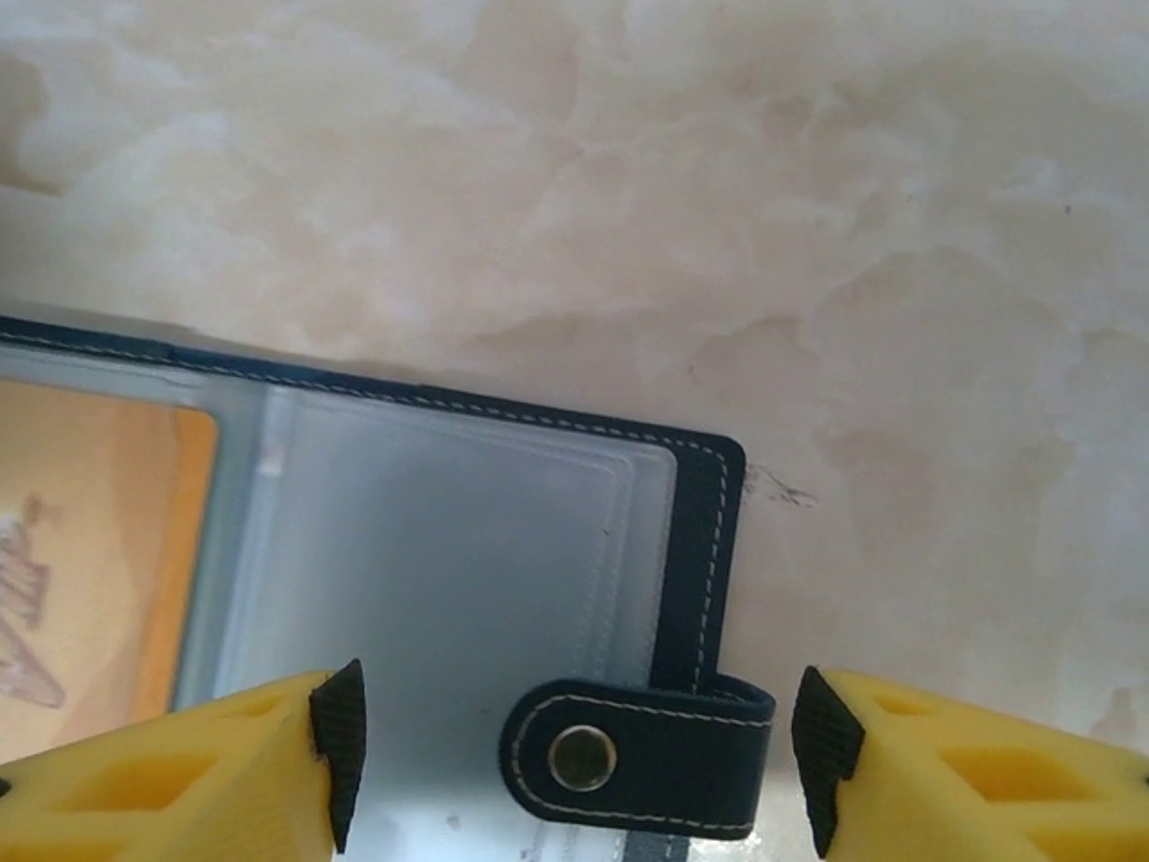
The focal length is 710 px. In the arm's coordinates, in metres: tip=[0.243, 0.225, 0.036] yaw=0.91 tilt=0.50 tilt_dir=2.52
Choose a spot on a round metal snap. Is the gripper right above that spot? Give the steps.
Round metal snap: at (584, 755)
Spot straight below the gripper: (580, 679)
Gap right in the picture ~ 0.000 m
Gap up in the picture ~ -0.011 m
Picture right, in the arm's axes = (cos(yaw), sin(yaw)) = (cos(0.91), sin(0.91)) = (0.614, 0.790)
Picture up, in the arm's axes = (-sin(yaw), cos(yaw)) = (-0.790, 0.614)
Move = gap right * picture right + gap up * picture up = 0.000 * (0.614, 0.790) + (-0.011) * (-0.790, 0.614) = (0.009, -0.007) m
New position = tip + move = (0.243, 0.225) + (0.009, -0.007) = (0.252, 0.218) m
Length of the move = sqrt(0.009**2 + (-0.007)**2) = 0.011 m
Lined up (within 0.02 m)? 0.011 < 0.02, so yes
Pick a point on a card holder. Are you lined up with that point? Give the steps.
Card holder: at (516, 561)
Spot straight below the gripper: (580, 679)
Gap right in the picture ~ -0.011 m
Gap up in the picture ~ 0.016 m
Picture right, in the arm's axes = (cos(yaw), sin(yaw)) = (cos(0.91), sin(0.91)) = (0.614, 0.790)
Picture up, in the arm's axes = (-sin(yaw), cos(yaw)) = (-0.790, 0.614)
Move = gap right * picture right + gap up * picture up = -0.011 * (0.614, 0.790) + 0.016 * (-0.790, 0.614) = (-0.019, 0.001) m
New position = tip + move = (0.243, 0.225) + (-0.019, 0.001) = (0.224, 0.226) m
Length of the move = sqrt((-0.019)**2 + 0.001**2) = 0.019 m
Lined up (within 0.02 m)? 0.019 < 0.02, so yes
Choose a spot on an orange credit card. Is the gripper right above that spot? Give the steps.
Orange credit card: at (105, 476)
Spot straight below the gripper: (580, 679)
Gap right in the picture ~ -0.078 m
Gap up in the picture ~ 0.030 m
Picture right, in the arm's axes = (cos(yaw), sin(yaw)) = (cos(0.91), sin(0.91)) = (0.614, 0.790)
Picture up, in the arm's axes = (-sin(yaw), cos(yaw)) = (-0.790, 0.614)
Move = gap right * picture right + gap up * picture up = -0.078 * (0.614, 0.790) + 0.030 * (-0.790, 0.614) = (-0.072, -0.043) m
New position = tip + move = (0.243, 0.225) + (-0.072, -0.043) = (0.171, 0.182) m
Length of the move = sqrt((-0.072)**2 + (-0.043)**2) = 0.084 m
Lined up (within 0.02 m)? 0.084 >= 0.02, so no
